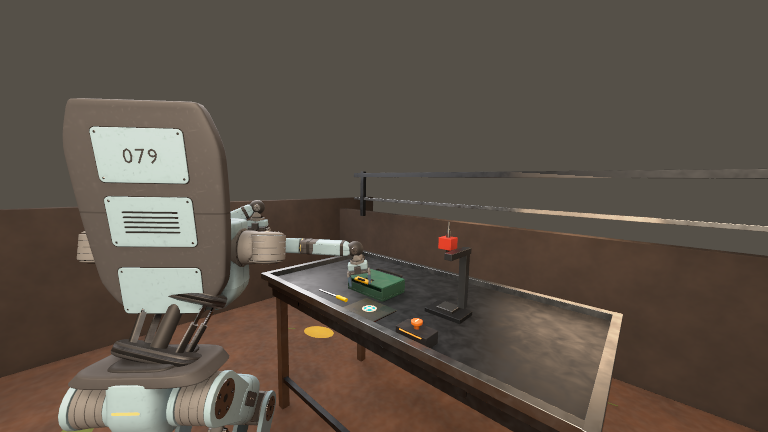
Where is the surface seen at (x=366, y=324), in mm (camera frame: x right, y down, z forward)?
(-69, 429, 1142)

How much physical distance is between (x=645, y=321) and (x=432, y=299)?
172.5cm

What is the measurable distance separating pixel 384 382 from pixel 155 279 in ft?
5.650

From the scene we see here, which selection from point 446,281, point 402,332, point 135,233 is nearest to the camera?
point 135,233

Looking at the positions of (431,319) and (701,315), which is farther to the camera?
(701,315)

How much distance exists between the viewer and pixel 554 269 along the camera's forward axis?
240.2 cm

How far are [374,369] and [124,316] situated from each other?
7.390 ft

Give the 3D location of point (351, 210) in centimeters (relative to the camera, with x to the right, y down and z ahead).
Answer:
(-45.7, -7.7, 405.7)

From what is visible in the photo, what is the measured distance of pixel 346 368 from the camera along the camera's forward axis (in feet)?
7.357

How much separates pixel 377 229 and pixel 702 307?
2876 millimetres

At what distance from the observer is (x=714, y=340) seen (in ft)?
5.989

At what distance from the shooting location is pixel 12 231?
204.6 centimetres

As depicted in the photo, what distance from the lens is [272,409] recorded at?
127.3cm

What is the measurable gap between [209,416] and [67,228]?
247.3 centimetres

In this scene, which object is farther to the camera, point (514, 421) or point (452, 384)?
point (452, 384)

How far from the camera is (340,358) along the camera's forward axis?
2368mm

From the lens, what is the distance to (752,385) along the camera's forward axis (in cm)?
173.5

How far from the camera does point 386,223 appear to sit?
363.0 cm

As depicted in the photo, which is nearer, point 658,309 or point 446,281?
point 446,281

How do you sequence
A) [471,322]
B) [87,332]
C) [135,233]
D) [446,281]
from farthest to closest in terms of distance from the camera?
[87,332] > [446,281] > [471,322] > [135,233]

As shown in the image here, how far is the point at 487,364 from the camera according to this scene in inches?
37.56

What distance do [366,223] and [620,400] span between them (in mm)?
2894

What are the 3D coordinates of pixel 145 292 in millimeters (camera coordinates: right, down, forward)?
(-745, 239, 901)
